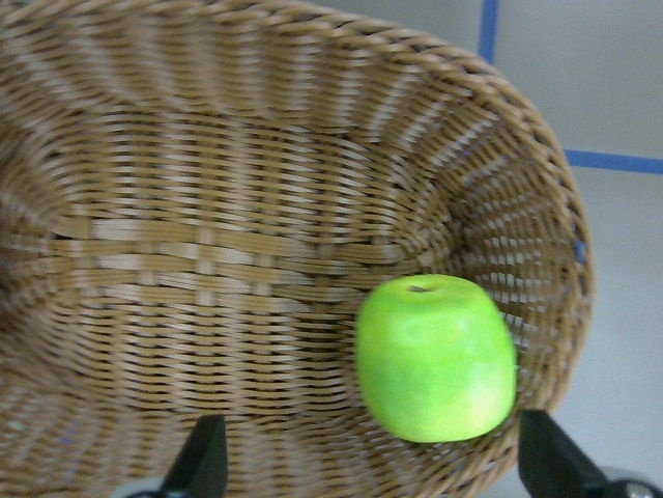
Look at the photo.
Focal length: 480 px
Looking at the picture, what's the actual width of the green apple (cm)? 7.7
Tell me the distance from the camera to the green apple. Use cm. 21.9
